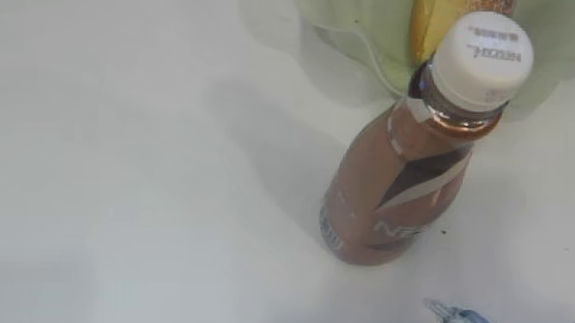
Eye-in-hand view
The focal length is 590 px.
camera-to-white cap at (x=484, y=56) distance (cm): 20.0
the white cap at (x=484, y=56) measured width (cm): 3.0
